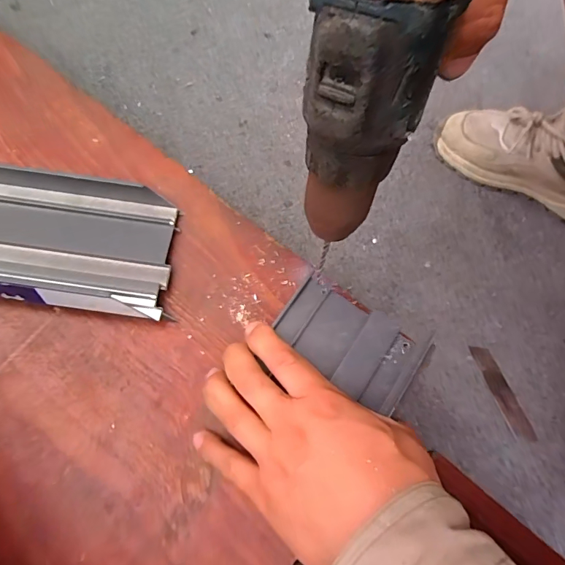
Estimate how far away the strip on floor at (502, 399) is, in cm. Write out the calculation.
Edges: (476, 346), (529, 442)
Real span: about 12.7 cm
Span in the image = sqrt((529 - 476)^2 + (442 - 346)^2) = 110 px
Focal length: about 410 px
Distance = focal length * real span / span in the image = 410 * 12.7 / 110 = 47.3 cm
